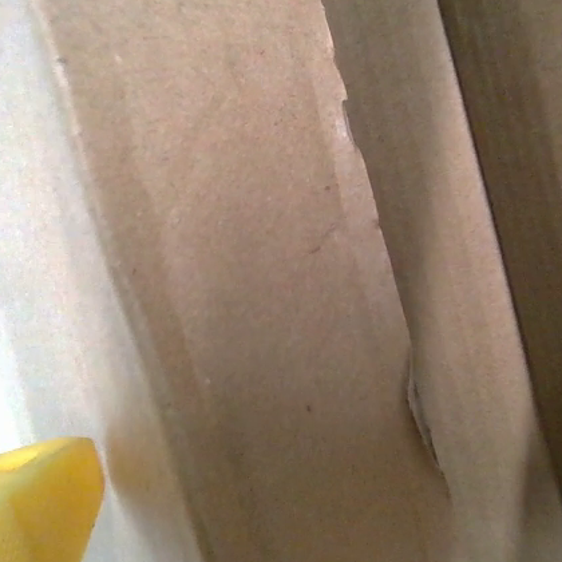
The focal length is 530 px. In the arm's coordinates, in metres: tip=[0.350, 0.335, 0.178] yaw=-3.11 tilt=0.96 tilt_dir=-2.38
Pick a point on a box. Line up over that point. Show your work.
Box: pixel (329, 281)
Spot straight below the gripper: (357, 461)
Gap right in the picture ≈ -0.008 m
Gap up in the picture ≈ 0.031 m
Picture right, in the arm's axes = (cos(yaw), sin(yaw)) = (cos(-3.11), sin(-3.11)) = (-1.000, -0.032)
Picture up, in the arm's axes = (-sin(yaw), cos(yaw)) = (0.032, -1.000)
Move = gap right · picture right + gap up · picture up = -0.008 · (-1.000, -0.032) + 0.031 · (0.032, -1.000) = (0.009, -0.031) m
New position = tip + move = (0.350, 0.335) + (0.009, -0.031) = (0.359, 0.304) m
Distance to move = √(0.009² + (-0.031)²) = 0.032 m
Lined up before the move (within 0.02 m)? 0.032 ≥ 0.02, so no
